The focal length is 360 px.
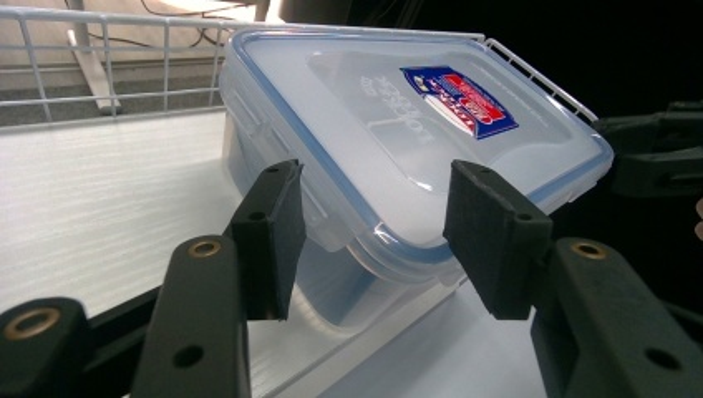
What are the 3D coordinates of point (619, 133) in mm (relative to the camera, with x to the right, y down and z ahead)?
(168, -41, 224)

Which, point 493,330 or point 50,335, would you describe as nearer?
point 50,335

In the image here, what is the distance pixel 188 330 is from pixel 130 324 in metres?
0.02

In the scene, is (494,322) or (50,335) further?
(494,322)

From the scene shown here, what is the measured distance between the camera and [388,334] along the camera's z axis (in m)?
0.37

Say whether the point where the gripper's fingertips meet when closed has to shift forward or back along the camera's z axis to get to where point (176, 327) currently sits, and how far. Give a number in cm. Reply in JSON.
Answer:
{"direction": "back", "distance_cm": 5.7}

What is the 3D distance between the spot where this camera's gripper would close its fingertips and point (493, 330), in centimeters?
39.5

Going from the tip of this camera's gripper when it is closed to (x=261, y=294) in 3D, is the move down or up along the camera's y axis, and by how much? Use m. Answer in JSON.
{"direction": "down", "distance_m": 0.020}

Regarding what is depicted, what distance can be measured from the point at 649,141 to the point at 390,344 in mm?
281

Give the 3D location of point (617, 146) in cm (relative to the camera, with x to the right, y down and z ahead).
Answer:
(17.0, -3.4, 22.9)

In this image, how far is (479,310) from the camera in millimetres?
448

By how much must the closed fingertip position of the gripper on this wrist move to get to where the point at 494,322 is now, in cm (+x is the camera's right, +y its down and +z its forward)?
(16.7, 15.0, 33.2)

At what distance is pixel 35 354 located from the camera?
5.0cm

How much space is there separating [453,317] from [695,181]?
0.29 m

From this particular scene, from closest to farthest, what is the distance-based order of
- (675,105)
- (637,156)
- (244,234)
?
(244,234) → (637,156) → (675,105)

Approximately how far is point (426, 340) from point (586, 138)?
0.858 ft

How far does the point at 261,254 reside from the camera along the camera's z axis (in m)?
0.08

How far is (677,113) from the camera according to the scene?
0.23 m

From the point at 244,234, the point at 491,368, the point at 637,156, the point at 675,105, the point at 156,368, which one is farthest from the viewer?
the point at 491,368

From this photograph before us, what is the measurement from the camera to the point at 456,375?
379 millimetres

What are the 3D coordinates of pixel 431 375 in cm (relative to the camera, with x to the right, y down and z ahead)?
(8.3, 18.2, 36.9)

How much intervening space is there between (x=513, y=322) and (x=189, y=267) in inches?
18.66

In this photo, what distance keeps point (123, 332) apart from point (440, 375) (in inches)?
14.54

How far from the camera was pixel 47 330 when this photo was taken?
0.174 feet

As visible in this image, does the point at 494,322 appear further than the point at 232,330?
Yes

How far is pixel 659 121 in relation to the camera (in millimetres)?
222

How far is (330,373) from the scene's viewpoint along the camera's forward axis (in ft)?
1.05
